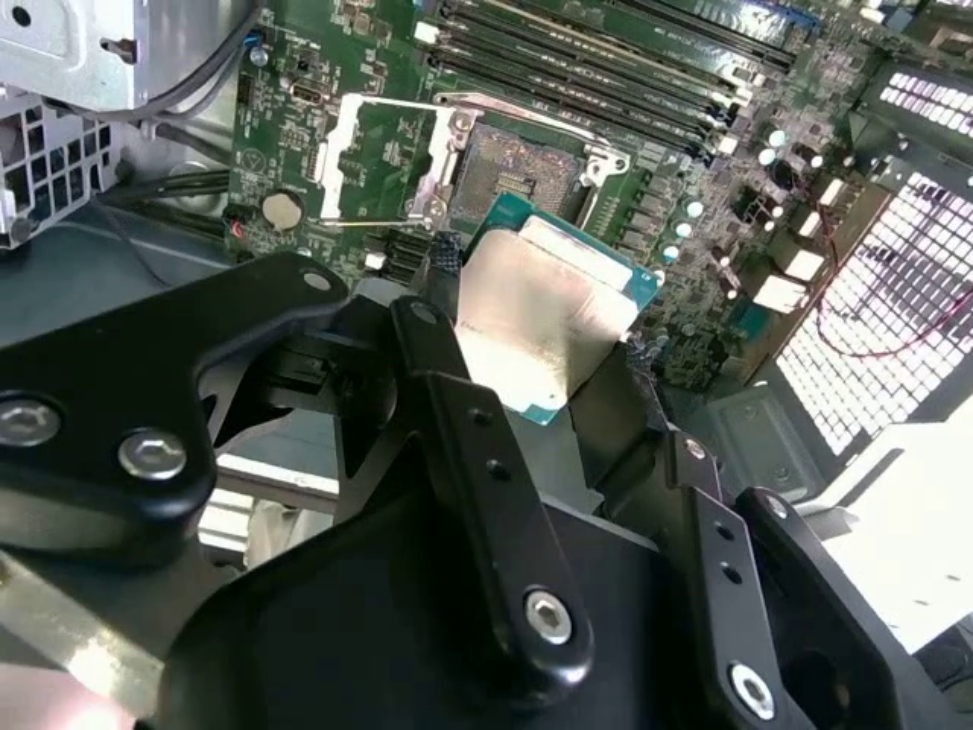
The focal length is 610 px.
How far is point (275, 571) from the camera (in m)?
0.061
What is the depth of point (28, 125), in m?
0.245
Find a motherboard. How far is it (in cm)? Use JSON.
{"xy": [671, 125], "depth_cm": 29.2}
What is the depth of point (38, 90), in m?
0.214
